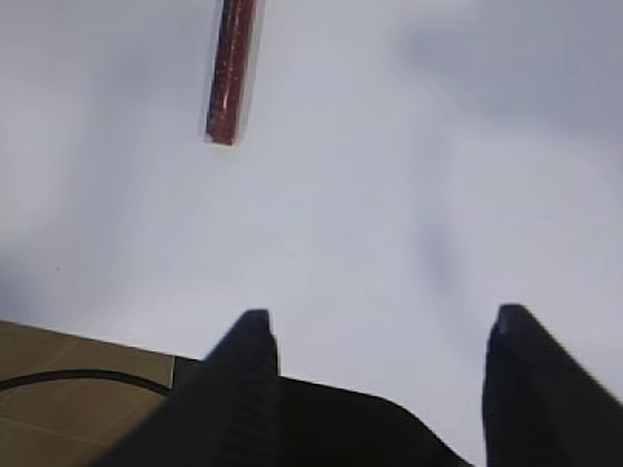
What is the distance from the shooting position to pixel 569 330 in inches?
13.34

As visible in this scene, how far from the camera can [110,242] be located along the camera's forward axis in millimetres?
416

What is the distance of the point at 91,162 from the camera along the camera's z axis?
0.416 m

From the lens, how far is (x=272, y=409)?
0.112 m

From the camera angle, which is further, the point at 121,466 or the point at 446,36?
the point at 446,36

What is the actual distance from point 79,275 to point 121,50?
4.80 inches

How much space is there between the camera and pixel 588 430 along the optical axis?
0.267 feet

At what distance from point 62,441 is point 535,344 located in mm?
1370

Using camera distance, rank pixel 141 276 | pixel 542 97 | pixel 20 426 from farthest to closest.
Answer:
pixel 20 426 > pixel 141 276 > pixel 542 97

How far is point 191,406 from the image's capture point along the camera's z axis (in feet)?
0.297

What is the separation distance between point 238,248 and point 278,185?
0.039m

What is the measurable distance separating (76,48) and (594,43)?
0.268m

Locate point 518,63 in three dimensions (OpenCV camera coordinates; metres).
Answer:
(0.095, -0.078, 0.337)

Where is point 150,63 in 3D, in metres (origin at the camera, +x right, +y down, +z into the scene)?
(-0.084, -0.089, 0.400)

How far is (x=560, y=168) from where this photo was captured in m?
0.334

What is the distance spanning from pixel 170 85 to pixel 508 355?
32.7 cm

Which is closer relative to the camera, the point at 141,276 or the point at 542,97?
the point at 542,97

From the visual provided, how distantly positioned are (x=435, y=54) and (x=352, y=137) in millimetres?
57

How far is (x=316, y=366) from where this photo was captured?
382 millimetres

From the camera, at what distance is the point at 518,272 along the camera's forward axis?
344 millimetres

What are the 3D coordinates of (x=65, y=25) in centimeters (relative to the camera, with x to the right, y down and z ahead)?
(-13.2, -11.2, 41.6)

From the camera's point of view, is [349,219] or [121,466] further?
[349,219]

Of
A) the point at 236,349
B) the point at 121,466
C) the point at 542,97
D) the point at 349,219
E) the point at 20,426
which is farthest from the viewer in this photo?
the point at 20,426
